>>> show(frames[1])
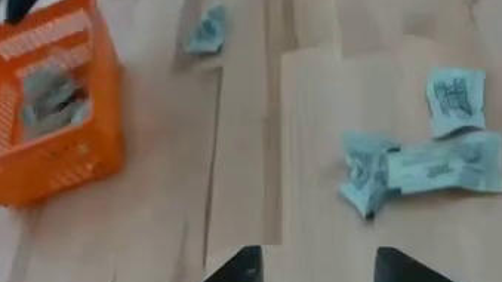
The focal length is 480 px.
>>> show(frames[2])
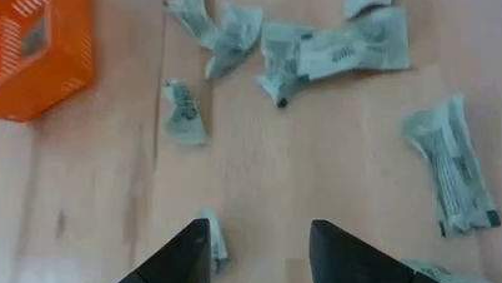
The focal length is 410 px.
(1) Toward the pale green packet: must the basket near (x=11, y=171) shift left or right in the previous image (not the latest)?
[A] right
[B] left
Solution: [A]
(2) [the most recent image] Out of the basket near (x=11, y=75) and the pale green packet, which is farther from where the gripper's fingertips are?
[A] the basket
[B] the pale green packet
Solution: [A]
